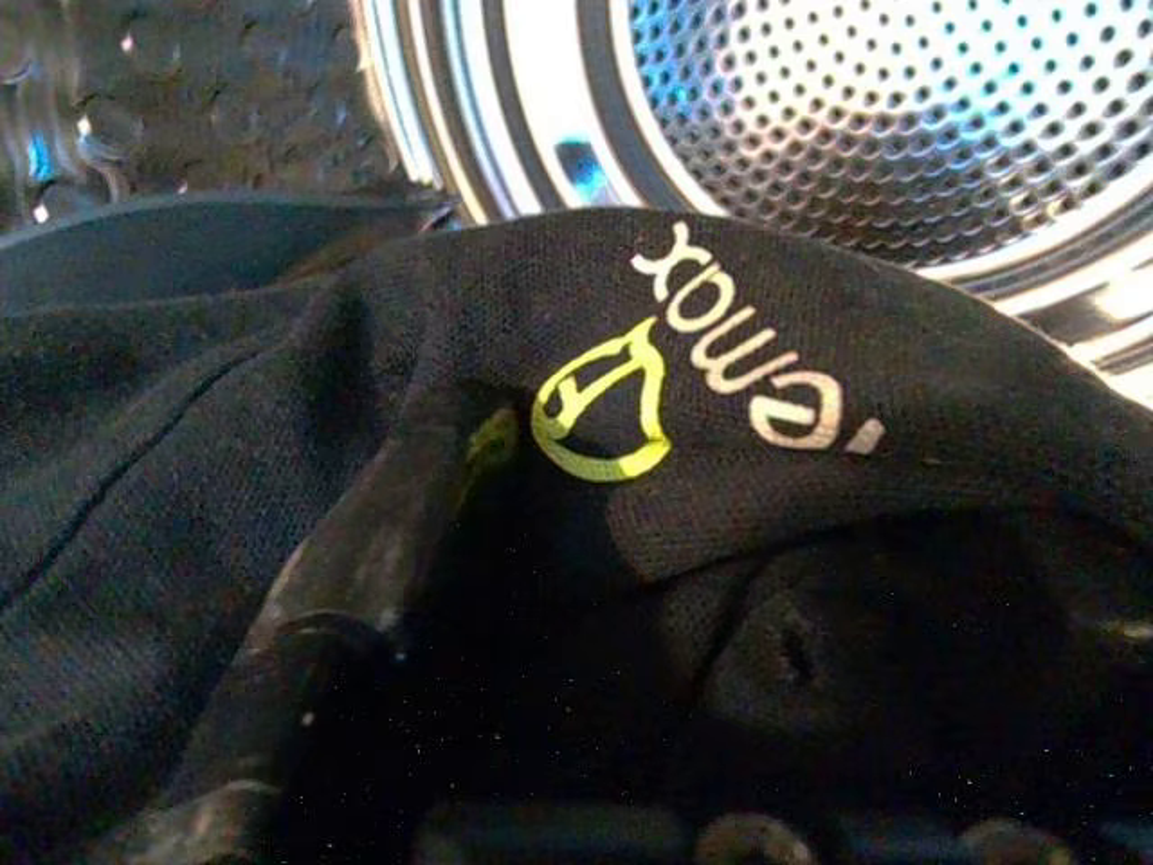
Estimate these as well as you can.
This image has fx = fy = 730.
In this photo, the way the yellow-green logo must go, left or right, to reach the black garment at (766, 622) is right.
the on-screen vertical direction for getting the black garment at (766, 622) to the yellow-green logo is up
